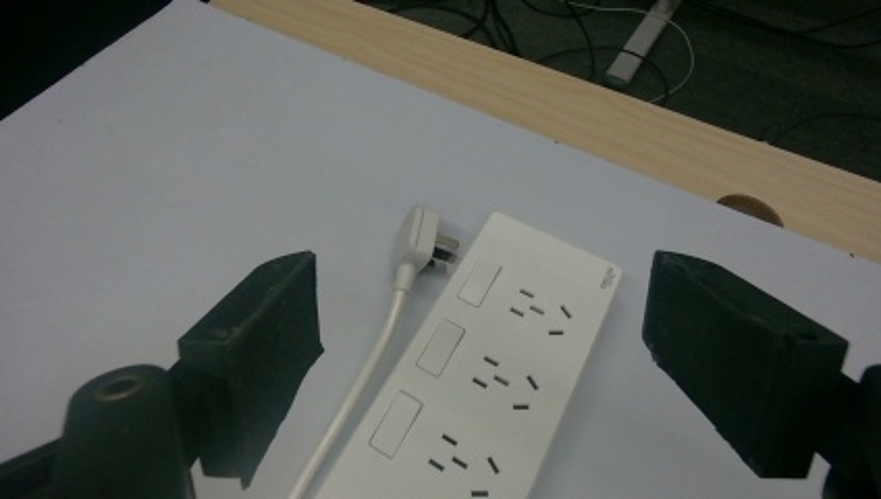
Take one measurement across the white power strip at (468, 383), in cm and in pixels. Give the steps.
Real span ~ 8.4 cm
Opposite edges: (407, 348), (555, 434)
Span in the image = sqrt((555 - 407)**2 + (434 - 348)**2) = 171 px
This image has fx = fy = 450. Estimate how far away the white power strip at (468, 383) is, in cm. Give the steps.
Depth = focal length * real span / span in the image = 450 * 8.4 / 171 = 22.1 cm
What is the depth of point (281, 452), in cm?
23.8
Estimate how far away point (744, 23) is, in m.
1.351
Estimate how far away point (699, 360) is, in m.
0.081
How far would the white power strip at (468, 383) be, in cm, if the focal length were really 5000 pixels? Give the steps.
Depth = focal length * real span / span in the image = 5000 * 8.4 / 171 = 245.6 cm
